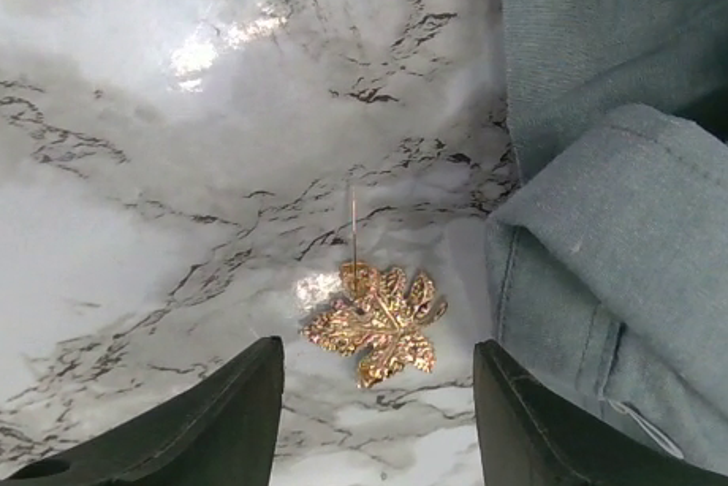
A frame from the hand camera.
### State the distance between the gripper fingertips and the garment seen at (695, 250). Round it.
About 7 cm.

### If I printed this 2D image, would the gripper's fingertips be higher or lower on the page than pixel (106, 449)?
Higher.

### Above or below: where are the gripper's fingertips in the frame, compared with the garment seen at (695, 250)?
Below.

